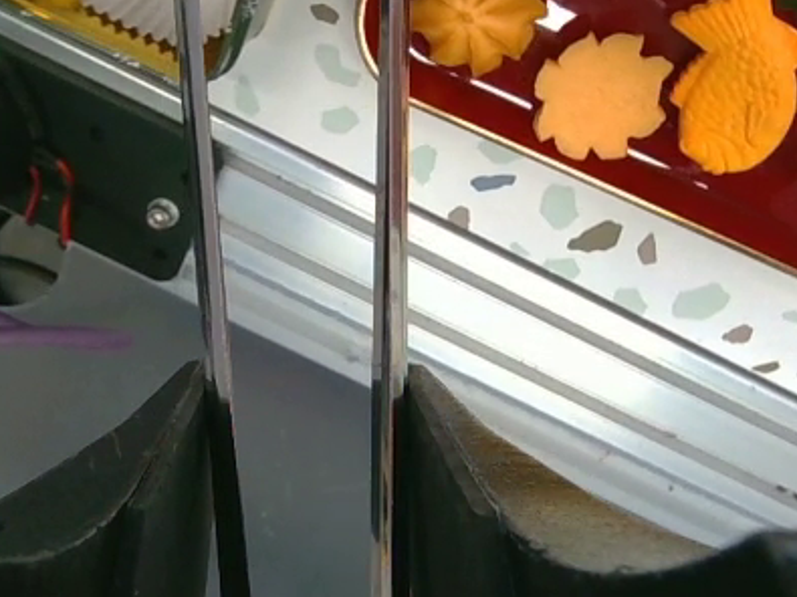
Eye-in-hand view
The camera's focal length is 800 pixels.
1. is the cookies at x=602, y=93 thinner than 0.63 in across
no
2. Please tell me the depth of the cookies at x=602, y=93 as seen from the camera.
Approximately 25.8 cm.
